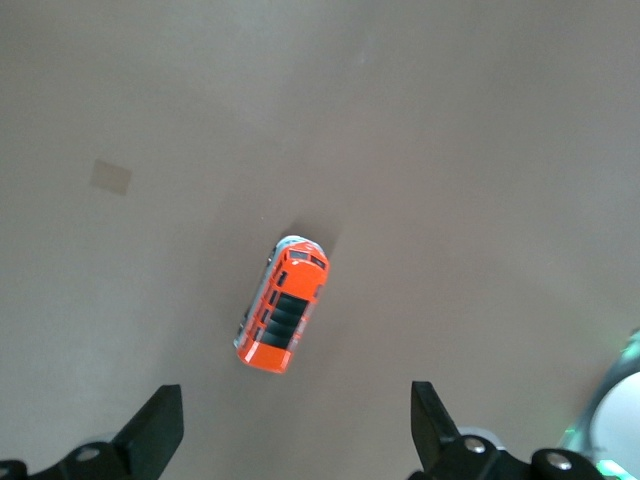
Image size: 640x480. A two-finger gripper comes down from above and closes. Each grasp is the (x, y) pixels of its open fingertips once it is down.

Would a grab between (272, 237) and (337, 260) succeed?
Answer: No

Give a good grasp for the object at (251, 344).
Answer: [[249, 290], [313, 313]]

